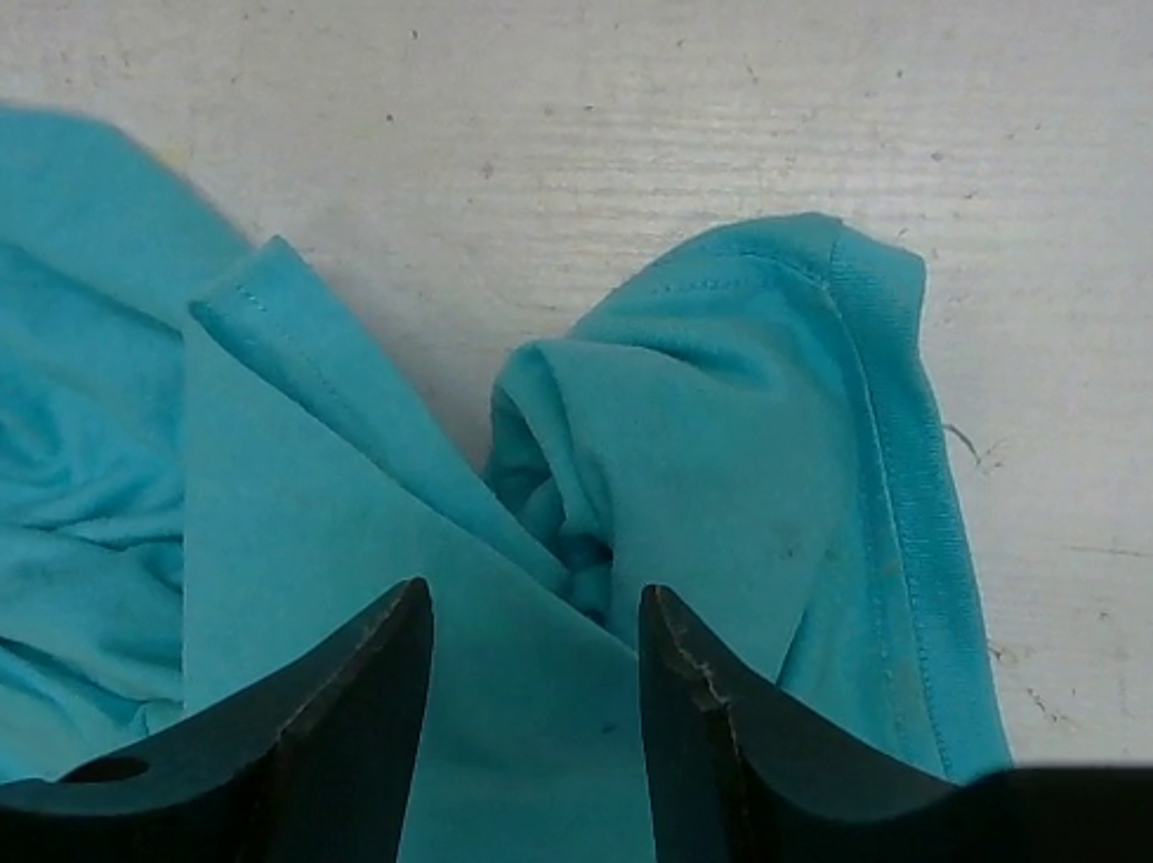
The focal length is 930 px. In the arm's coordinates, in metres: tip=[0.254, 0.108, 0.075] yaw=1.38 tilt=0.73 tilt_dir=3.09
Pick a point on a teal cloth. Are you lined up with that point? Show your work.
Teal cloth: at (123, 460)
Going straight down, the gripper lands at: (543, 588)
Gap right in the picture ~ -0.102 m
Gap up in the picture ~ 0.016 m
Picture right, in the arm's axes = (cos(yaw), sin(yaw)) = (cos(1.38), sin(1.38)) = (0.190, 0.982)
Picture up, in the arm's axes = (-sin(yaw), cos(yaw)) = (-0.982, 0.190)
Move = gap right * picture right + gap up * picture up = -0.102 * (0.190, 0.982) + 0.016 * (-0.982, 0.190) = (-0.035, -0.097) m
Target = tip + move = (0.254, 0.108) + (-0.035, -0.097) = (0.219, 0.011) m
Length of the move = sqrt((-0.035)**2 + (-0.097)**2) = 0.103 m
Lined up (within 0.02 m)? 0.103 >= 0.02, so no
